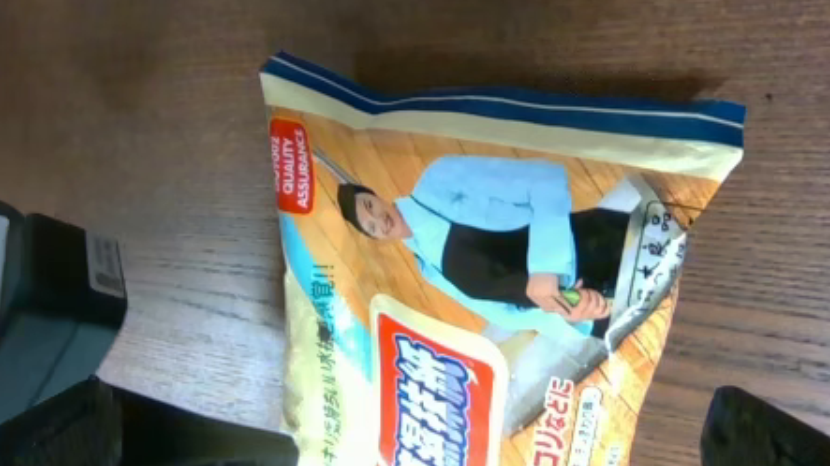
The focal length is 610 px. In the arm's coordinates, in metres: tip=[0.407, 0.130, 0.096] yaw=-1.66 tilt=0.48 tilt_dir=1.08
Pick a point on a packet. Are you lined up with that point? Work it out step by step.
Packet: at (491, 206)
Going straight down, the gripper lands at: (524, 276)
Offset right in the image ≈ -0.009 m
Offset up in the image ≈ 0.016 m
Image right, in the arm's axes = (cos(yaw), sin(yaw)) = (cos(-1.66), sin(-1.66)) = (-0.089, -0.996)
Image up, in the arm's axes = (-sin(yaw), cos(yaw)) = (0.996, -0.089)
Move = offset right * image right + offset up * image up = -0.009 * (-0.089, -0.996) + 0.016 * (0.996, -0.089) = (0.017, 0.008) m
Target = tip + move = (0.407, 0.130) + (0.017, 0.008) = (0.424, 0.138) m
Length of the move = sqrt(0.017^2 + 0.008^2) = 0.019 m
Lined up (within 0.02 m)? 0.019 < 0.02, so yes
